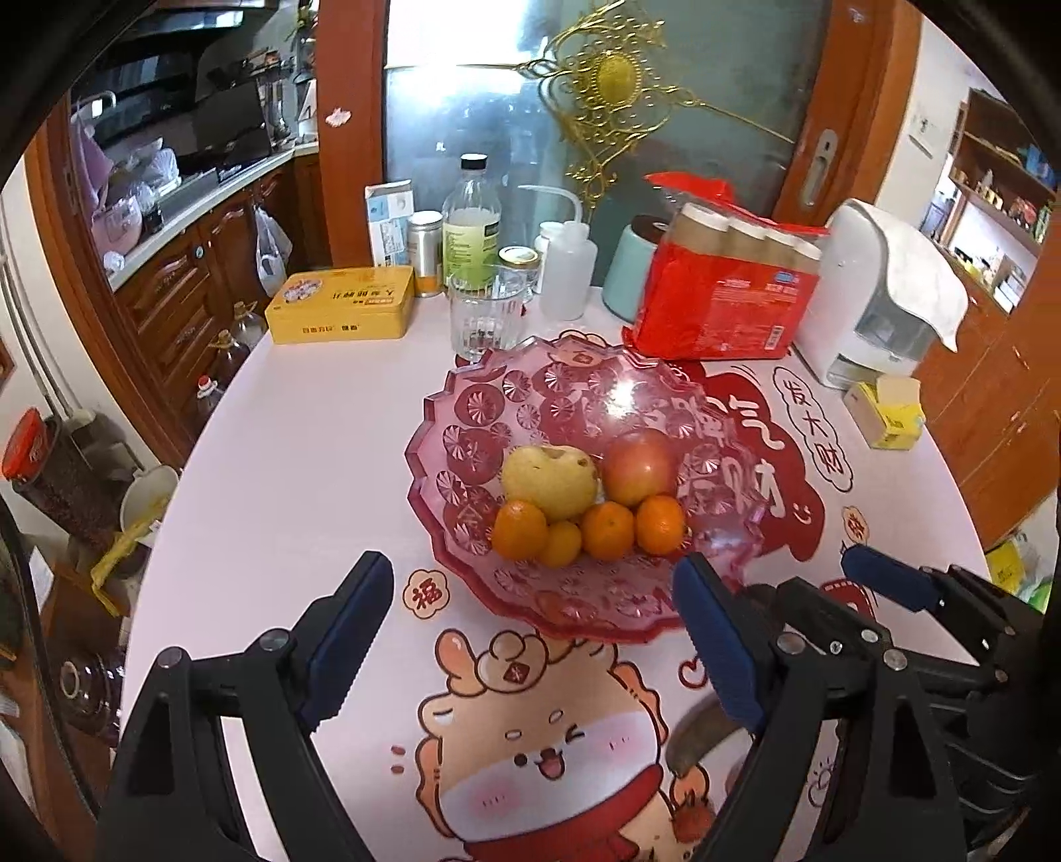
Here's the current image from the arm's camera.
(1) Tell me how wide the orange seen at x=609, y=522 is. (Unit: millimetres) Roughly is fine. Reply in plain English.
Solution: To fit around the orange seen at x=609, y=522, the fingers should spread 39 millimetres.
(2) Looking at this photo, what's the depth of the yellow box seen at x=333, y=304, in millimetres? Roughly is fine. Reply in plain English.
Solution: The yellow box seen at x=333, y=304 has a depth from the camera of 418 millimetres.
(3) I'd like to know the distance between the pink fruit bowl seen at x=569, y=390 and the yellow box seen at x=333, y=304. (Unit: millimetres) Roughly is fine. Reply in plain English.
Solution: A string stretched from the pink fruit bowl seen at x=569, y=390 to the yellow box seen at x=333, y=304 would measure 293 millimetres.
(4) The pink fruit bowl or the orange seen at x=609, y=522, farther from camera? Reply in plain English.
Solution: Checking the pink fruit bowl against the orange seen at x=609, y=522, the farther from the camera turns out to be the pink fruit bowl.
